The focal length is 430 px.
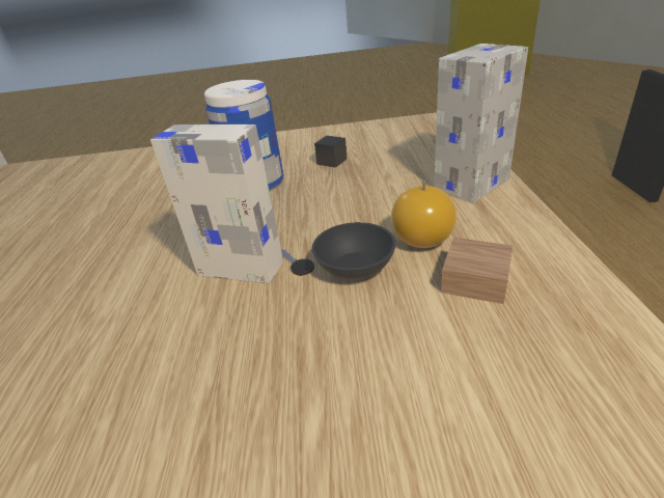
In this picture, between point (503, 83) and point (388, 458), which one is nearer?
point (388, 458)

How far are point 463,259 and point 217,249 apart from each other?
248 mm

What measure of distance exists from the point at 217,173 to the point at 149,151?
0.511 metres

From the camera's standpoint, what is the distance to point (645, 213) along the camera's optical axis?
1597mm

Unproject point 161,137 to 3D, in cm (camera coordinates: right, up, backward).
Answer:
(-15.5, 10.2, -39.6)

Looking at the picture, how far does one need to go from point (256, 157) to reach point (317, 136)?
1.389 ft

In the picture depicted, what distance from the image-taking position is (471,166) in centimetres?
53.0

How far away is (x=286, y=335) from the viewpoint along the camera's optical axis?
395 millimetres

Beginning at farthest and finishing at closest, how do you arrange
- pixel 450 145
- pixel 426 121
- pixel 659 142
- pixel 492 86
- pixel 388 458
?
pixel 659 142
pixel 426 121
pixel 450 145
pixel 492 86
pixel 388 458

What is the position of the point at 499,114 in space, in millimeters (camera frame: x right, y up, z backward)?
(198, 159, -514)

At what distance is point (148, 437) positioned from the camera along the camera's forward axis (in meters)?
0.323

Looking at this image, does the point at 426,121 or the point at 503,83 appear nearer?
the point at 503,83

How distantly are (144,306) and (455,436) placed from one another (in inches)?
12.77

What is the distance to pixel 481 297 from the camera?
0.406 m

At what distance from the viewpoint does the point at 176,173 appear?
1.341 ft

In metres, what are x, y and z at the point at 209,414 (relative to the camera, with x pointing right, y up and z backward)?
(-0.095, -0.127, -0.334)

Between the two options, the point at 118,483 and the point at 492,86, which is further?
the point at 492,86

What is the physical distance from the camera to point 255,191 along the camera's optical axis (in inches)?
16.16

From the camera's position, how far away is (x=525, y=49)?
0.498 metres

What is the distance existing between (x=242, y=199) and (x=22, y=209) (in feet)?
1.578

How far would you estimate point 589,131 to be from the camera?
7.412ft

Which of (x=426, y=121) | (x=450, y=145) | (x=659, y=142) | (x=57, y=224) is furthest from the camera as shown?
(x=659, y=142)

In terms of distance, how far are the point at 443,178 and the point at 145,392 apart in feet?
1.394
